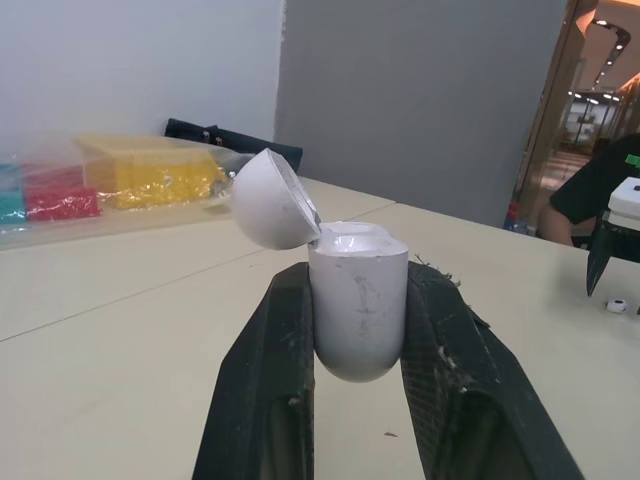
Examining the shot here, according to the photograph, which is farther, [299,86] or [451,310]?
[299,86]

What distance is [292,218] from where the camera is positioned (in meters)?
0.080

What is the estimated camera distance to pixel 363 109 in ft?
2.784

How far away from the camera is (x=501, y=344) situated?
6.6 centimetres

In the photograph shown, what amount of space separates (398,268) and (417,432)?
31mm

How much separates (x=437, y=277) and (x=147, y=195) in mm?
497

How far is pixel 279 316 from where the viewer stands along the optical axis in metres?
0.071

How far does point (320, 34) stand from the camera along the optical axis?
0.852 metres

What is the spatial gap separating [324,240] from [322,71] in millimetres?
874

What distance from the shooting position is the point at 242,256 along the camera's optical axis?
407mm

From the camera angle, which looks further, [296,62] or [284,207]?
[296,62]

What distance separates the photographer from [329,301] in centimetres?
7.7

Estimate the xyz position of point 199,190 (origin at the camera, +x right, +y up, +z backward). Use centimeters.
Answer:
(-17.3, 7.4, -55.7)

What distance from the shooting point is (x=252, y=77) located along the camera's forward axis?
2.870ft

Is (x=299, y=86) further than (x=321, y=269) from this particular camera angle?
Yes

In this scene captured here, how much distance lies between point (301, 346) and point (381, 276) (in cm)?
2.1

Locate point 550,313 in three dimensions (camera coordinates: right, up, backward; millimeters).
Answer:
(216, -67, -361)

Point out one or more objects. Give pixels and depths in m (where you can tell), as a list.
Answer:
- person [590, 191]
- white earbud case [359, 301]: 0.075 m
